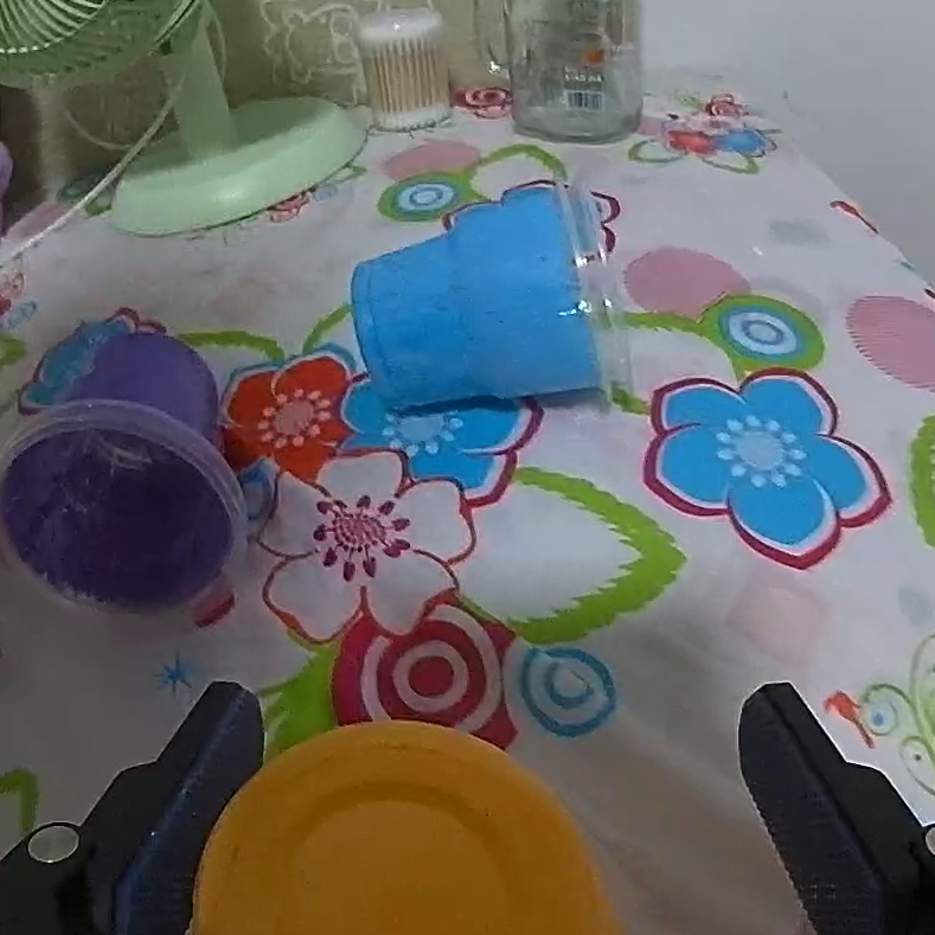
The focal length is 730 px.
Q1. Determine the physical width of the blue cup at pixel [501, 307].
(A) 0.08 metres
(B) 0.05 metres
A1. A

Q2. What's the depth of the purple cup at pixel [120, 505] in this frame?
(A) 0.12 metres
(B) 0.21 metres
A2. B

